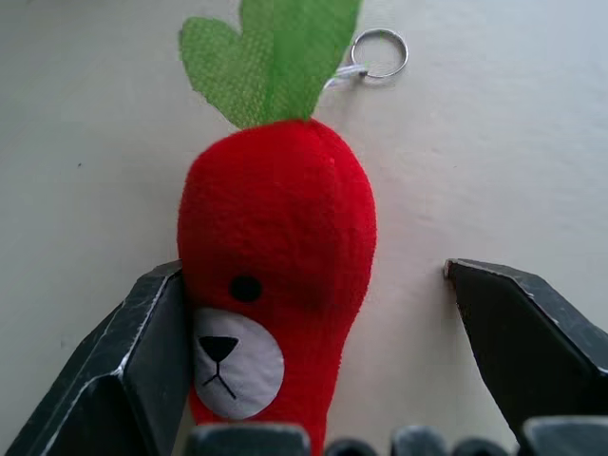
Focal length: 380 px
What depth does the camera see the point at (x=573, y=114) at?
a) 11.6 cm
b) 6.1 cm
a) 11.6 cm

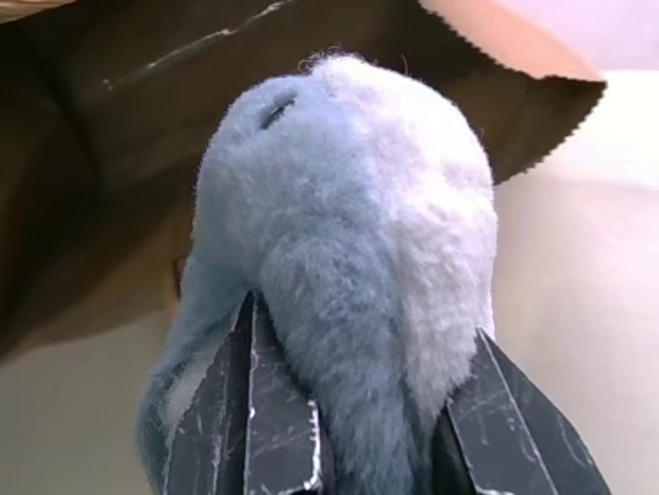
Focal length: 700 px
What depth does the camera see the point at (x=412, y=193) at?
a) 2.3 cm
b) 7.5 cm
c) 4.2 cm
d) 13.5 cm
b) 7.5 cm

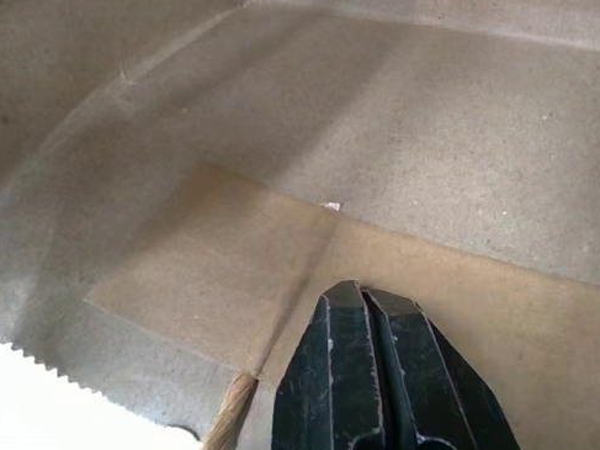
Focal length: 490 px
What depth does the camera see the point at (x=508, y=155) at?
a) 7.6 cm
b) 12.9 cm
b) 12.9 cm

